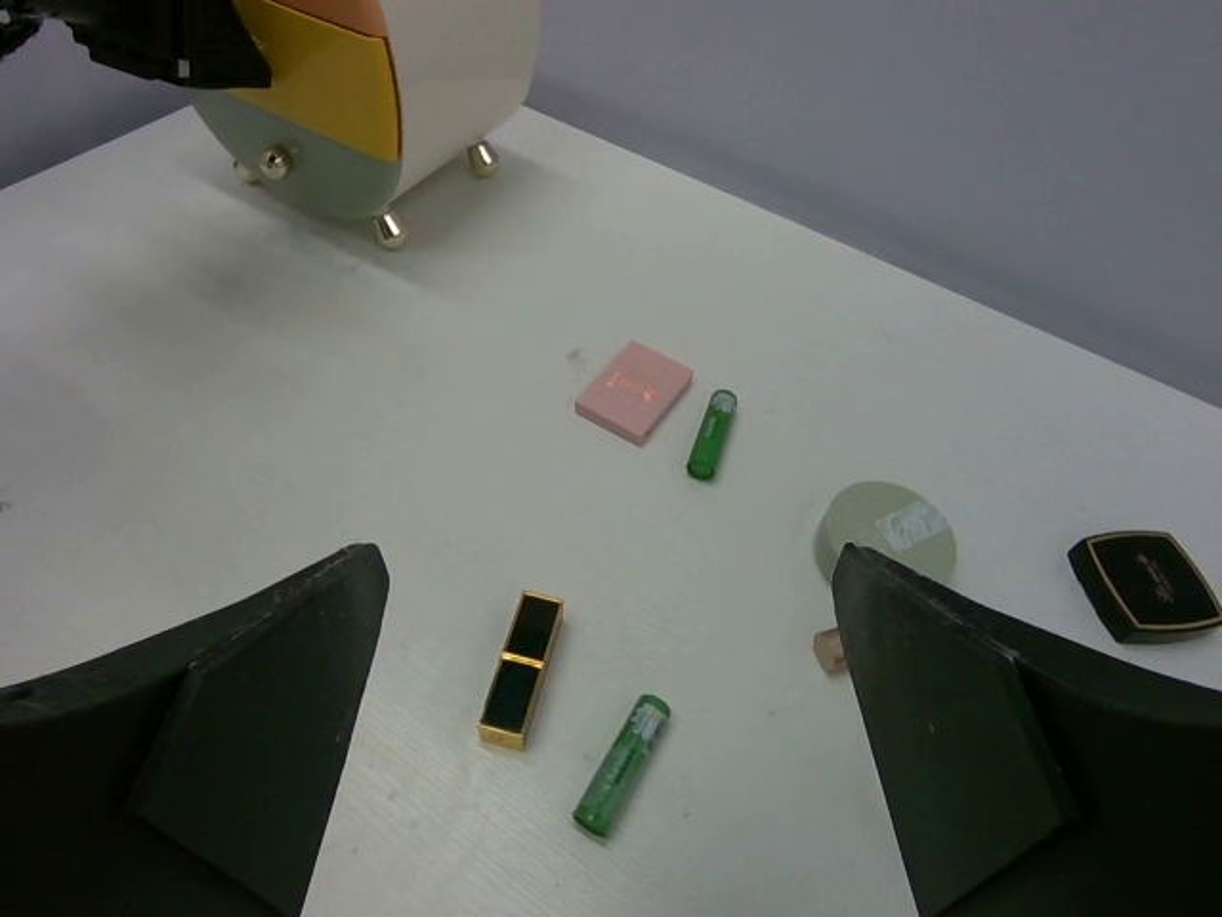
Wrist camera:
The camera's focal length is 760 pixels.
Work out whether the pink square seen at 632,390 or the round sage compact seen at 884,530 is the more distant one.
the pink square

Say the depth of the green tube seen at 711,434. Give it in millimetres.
480 mm

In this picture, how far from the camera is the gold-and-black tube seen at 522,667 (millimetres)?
370 mm

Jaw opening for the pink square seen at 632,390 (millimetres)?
55 mm

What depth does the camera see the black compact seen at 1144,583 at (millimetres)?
434 mm

